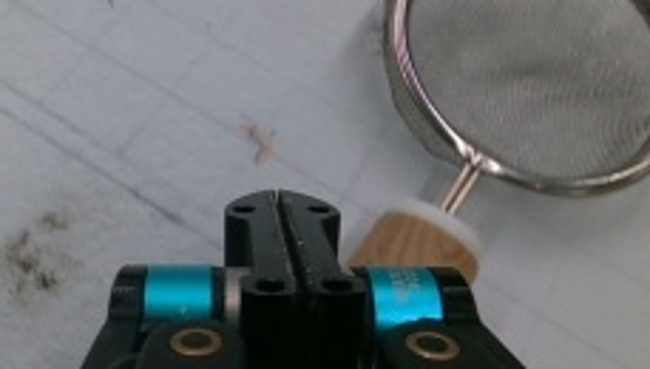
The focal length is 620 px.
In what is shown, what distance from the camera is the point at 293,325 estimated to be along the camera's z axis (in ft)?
0.26

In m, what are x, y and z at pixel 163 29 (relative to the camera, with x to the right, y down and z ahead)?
(-0.041, -0.039, 0.153)

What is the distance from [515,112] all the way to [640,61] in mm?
40

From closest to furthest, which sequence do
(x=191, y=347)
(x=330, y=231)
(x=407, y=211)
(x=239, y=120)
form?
1. (x=191, y=347)
2. (x=330, y=231)
3. (x=407, y=211)
4. (x=239, y=120)

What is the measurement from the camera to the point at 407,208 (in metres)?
0.13

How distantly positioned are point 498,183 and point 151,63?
8.7cm

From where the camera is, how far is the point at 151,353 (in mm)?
65

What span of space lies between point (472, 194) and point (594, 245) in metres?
0.03

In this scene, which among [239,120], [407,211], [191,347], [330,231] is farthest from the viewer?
[239,120]

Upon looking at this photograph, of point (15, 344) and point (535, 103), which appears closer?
point (15, 344)

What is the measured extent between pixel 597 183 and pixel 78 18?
0.13 meters

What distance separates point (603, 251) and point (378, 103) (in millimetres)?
61

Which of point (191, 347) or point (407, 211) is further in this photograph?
point (407, 211)

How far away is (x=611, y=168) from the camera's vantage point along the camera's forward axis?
0.528 ft

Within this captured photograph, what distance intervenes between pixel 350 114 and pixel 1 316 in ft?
0.30

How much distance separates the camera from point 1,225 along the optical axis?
123mm

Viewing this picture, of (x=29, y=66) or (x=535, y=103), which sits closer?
(x=29, y=66)

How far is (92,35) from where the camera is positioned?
0.485 feet

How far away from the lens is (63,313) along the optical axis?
0.388 ft

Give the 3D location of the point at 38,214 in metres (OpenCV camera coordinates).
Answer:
(-0.062, 0.006, 0.126)

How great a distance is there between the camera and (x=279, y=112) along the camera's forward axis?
0.490 ft

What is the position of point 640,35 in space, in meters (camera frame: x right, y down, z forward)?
(0.081, -0.039, 0.181)

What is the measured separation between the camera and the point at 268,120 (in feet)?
0.48
